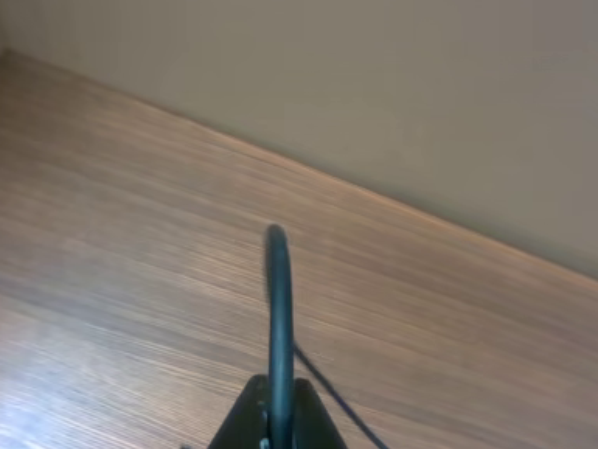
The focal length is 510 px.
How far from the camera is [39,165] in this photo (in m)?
0.521

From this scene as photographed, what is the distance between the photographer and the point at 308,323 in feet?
1.609

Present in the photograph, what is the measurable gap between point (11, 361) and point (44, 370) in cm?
2.8

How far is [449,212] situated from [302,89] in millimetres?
229

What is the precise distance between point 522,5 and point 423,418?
36.3 cm

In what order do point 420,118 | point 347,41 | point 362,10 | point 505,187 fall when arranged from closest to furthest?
point 362,10
point 347,41
point 420,118
point 505,187

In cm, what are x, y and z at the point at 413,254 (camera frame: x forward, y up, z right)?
(56.3, -3.3, 12.7)

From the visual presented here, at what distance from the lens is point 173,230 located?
51.4 centimetres

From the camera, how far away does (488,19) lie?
41.7cm

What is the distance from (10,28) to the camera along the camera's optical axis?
22.80 inches

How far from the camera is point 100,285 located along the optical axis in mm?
465

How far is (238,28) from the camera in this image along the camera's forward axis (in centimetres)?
49.4

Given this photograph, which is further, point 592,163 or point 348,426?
point 592,163

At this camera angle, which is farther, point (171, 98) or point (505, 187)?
point (171, 98)

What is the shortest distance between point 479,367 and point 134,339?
13.13 inches

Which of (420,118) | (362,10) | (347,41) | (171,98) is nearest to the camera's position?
(362,10)

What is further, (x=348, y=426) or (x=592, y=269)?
(x=592, y=269)

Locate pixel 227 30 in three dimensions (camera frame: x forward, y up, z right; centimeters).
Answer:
(50.0, 19.4, -7.2)

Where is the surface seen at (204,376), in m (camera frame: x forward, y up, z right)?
(0.441, -0.134, -0.084)

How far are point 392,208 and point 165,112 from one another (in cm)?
29.2

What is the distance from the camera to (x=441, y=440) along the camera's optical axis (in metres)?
0.456

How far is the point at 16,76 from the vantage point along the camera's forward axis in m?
0.580

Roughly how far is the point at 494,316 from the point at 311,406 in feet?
1.677
